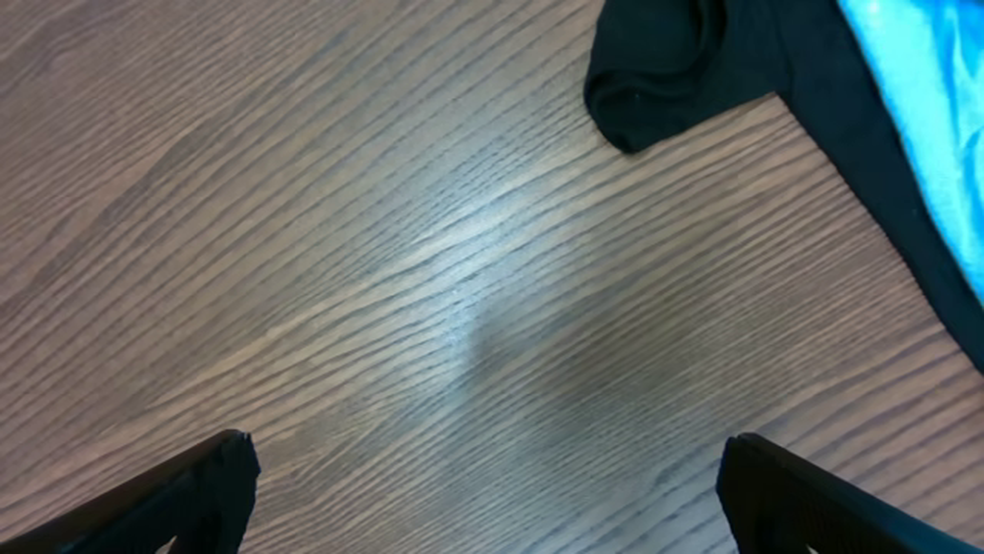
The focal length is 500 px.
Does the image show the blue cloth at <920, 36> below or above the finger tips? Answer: The blue cloth at <920, 36> appears above the finger tips in the image.
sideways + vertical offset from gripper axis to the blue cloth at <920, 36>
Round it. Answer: Go 20 centimeters to the right and 8 centimeters up.
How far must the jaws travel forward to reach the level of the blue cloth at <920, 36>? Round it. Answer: 18 centimeters from the fingertips.
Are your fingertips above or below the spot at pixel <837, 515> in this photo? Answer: The fingertips appear above the spot at pixel <837, 515> in the photo.
